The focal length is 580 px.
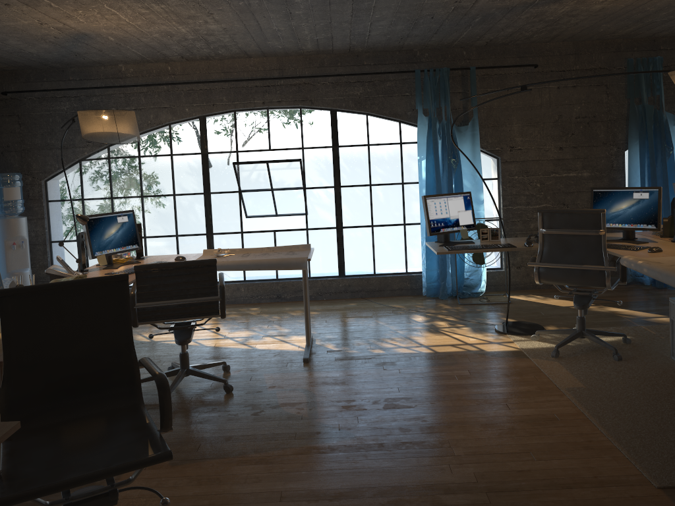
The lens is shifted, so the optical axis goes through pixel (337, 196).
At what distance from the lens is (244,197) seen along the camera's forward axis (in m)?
19.8

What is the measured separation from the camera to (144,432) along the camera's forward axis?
6.75 ft

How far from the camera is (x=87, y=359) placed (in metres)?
2.19

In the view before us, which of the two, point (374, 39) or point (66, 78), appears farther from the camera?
point (66, 78)

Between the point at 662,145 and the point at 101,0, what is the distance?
16.9 ft

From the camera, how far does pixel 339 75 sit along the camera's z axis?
5.76 meters

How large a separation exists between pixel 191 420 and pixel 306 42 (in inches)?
133

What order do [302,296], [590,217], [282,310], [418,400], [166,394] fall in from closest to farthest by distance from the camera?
[166,394]
[418,400]
[590,217]
[282,310]
[302,296]

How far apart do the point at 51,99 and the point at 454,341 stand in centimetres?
460

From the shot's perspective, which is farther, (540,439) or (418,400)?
(418,400)

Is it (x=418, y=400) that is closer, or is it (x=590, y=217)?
(x=418, y=400)

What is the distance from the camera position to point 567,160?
5946mm

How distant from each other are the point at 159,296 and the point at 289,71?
3.09m

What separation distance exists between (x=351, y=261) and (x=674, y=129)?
1185 cm

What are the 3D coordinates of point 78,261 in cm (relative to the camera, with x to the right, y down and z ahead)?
(-175, 44, 393)

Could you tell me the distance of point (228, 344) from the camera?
183 inches

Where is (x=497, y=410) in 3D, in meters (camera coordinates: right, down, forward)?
(0.88, 1.18, 3.19)

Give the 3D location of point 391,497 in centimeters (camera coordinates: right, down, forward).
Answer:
(22, 125, 241)

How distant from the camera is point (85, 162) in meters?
28.3

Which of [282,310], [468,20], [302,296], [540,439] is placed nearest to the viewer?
[540,439]

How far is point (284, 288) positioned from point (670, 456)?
3.99 meters

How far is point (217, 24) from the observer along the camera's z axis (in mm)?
4471

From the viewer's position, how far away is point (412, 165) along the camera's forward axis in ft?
58.2
